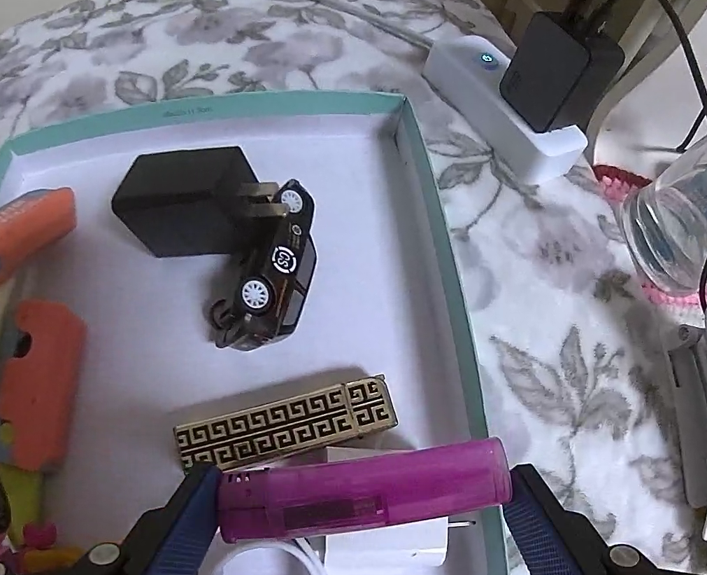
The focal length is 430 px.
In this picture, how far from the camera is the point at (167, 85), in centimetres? Approximately 24.0 centimetres.
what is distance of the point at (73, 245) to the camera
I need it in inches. Approximately 7.1 inches.
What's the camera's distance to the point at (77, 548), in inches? Approximately 4.7 inches.
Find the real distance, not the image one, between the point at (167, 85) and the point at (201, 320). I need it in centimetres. Approximately 17.1 centimetres.
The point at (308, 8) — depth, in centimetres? Approximately 29.8 centimetres.
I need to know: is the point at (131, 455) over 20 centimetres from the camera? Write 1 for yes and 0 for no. 0
